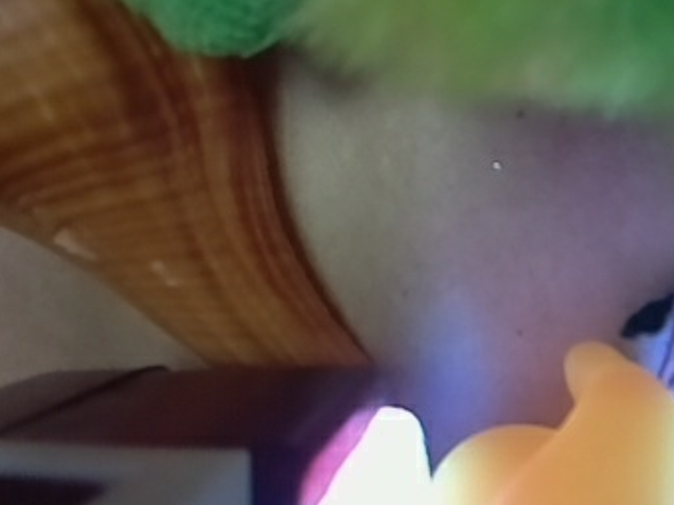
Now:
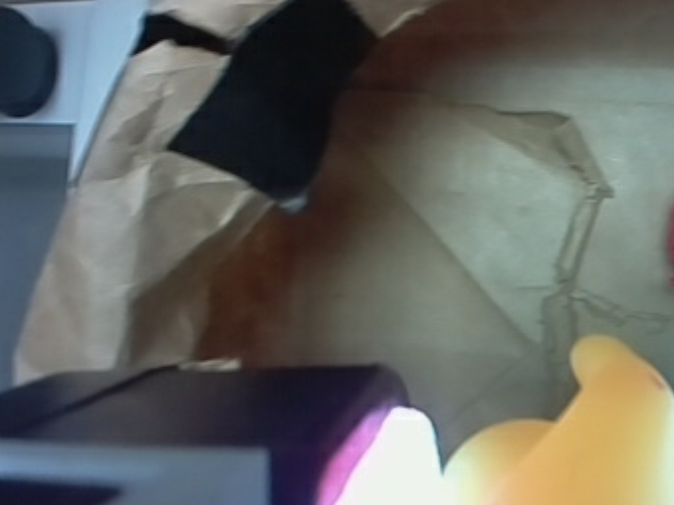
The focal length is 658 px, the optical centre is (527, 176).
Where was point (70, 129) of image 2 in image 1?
out of view
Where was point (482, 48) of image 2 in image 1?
out of view
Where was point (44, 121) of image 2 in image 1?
out of view
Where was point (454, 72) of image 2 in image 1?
out of view
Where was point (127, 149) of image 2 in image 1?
out of view
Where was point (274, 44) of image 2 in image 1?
moved
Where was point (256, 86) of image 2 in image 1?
moved
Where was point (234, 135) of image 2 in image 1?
moved
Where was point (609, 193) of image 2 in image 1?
out of view
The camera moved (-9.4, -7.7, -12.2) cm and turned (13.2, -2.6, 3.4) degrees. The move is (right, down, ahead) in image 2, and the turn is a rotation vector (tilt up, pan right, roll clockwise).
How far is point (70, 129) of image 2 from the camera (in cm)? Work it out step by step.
Match in image 1: out of view, so can't triangulate
Depth by eye ~ 23.7 cm
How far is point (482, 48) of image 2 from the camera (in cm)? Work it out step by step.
Match in image 1: out of view, so can't triangulate
Depth by eye ~ 19.9 cm
